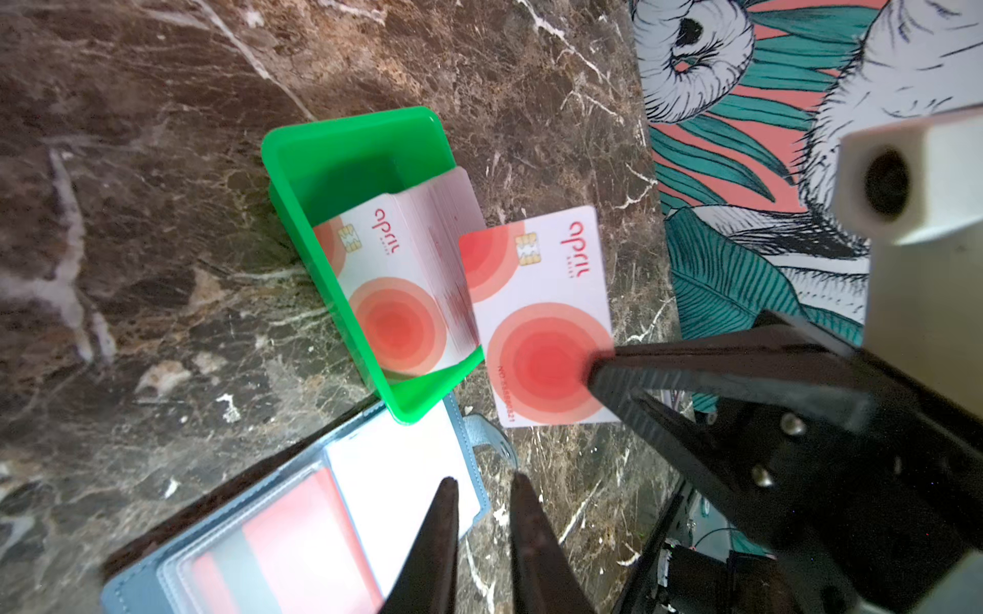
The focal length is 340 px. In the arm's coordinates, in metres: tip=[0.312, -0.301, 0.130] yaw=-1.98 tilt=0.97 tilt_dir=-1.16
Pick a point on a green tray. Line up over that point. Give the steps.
Green tray: pixel (336, 162)
Going straight down, the gripper lands at: (328, 437)
Offset right in the picture ~ -0.009 m (as if seen from straight overhead; perspective puts the point's pixel right of the landing spot)
Offset up in the picture ~ 0.129 m
Picture right, in the arm's axes = (cos(yaw), sin(yaw)) = (cos(-1.98), sin(-1.98)) = (-0.398, -0.917)
Picture up, in the arm's axes = (-sin(yaw), cos(yaw)) = (0.917, -0.398)
Move = offset right * picture right + offset up * picture up = -0.009 * (-0.398, -0.917) + 0.129 * (0.917, -0.398) = (0.122, -0.043) m
Goal = tip + move = (0.312, -0.301) + (0.122, -0.043) = (0.434, -0.344) m
Length of the move = sqrt(0.122**2 + (-0.043)**2) = 0.129 m
Lined up before moving (within 0.02 m)? 0.129 >= 0.02, so no
